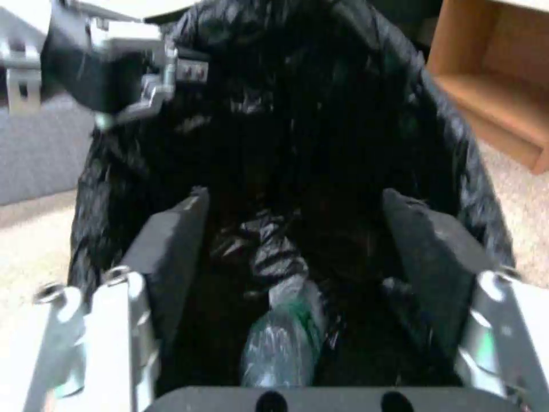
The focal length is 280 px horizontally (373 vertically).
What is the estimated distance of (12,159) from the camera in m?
0.599

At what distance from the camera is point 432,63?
2.997 ft

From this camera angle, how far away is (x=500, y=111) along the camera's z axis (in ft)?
2.642

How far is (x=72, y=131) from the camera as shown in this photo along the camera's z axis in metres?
0.611

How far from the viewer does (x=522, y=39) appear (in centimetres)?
93.9

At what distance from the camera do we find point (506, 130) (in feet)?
2.532

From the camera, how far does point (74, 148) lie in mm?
630

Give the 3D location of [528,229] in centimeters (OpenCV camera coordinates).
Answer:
(55.6, 3.6, 60.7)

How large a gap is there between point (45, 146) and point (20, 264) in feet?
0.638

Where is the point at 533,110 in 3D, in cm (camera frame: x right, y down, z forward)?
(74.7, -20.9, 80.0)

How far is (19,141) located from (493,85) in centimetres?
132.4

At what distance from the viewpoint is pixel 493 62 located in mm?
1021

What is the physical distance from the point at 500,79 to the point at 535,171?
355 mm

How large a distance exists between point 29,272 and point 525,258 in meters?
0.971

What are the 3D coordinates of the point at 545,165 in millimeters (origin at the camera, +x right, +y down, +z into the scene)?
(708, -81, 724)

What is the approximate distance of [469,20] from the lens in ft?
2.977

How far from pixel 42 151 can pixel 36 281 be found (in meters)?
0.227
